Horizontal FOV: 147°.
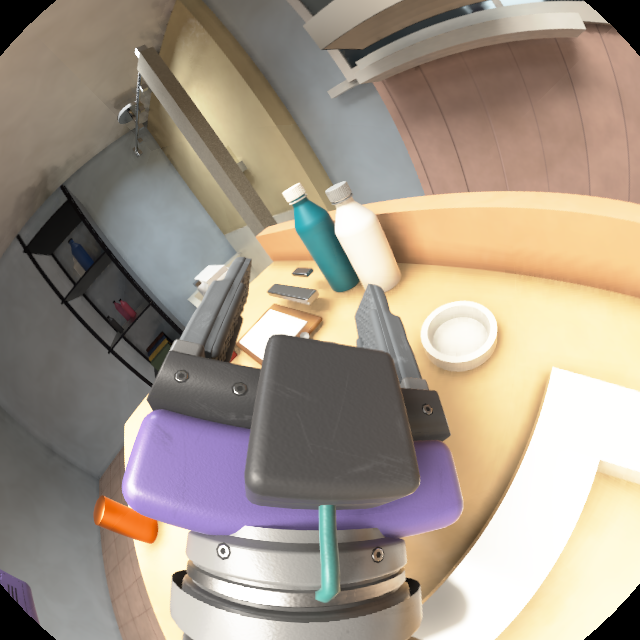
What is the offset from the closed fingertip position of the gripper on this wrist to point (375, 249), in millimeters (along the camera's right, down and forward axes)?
(79, -70, 147)

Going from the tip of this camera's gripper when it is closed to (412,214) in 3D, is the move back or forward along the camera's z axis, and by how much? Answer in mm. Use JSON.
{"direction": "forward", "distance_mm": 137}

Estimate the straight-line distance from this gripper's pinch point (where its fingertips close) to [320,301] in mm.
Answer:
262

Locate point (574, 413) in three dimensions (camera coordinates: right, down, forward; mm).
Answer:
(179, 66, 101)

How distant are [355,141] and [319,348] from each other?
4.120 ft

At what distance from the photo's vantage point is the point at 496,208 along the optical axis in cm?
20.4

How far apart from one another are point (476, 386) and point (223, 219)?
8.815 feet

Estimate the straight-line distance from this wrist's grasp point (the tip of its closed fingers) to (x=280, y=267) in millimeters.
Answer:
504

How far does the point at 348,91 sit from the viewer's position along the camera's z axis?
75.2cm

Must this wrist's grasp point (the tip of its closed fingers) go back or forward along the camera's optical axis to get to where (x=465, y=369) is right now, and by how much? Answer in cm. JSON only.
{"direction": "forward", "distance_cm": 4.3}

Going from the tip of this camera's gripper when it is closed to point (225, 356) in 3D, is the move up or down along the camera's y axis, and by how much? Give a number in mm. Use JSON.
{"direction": "down", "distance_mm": 37}

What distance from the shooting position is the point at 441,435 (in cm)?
6.9

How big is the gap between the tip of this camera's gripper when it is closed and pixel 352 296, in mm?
233

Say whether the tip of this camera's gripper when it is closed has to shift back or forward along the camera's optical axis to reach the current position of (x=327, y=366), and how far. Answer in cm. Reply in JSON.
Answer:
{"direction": "back", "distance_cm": 10.5}

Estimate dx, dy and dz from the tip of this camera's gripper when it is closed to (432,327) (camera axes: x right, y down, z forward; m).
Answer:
(0.128, 0.028, 0.091)

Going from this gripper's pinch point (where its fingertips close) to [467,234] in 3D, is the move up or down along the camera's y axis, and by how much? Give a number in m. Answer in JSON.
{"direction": "up", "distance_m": 0.085}

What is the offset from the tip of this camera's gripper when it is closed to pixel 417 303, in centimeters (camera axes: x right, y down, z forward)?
(13.2, -0.1, 14.3)

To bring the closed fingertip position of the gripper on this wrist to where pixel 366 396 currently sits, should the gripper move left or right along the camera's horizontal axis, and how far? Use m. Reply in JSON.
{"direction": "right", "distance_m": 0.018}

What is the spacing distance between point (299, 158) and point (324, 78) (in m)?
0.460

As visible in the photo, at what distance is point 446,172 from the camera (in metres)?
0.708
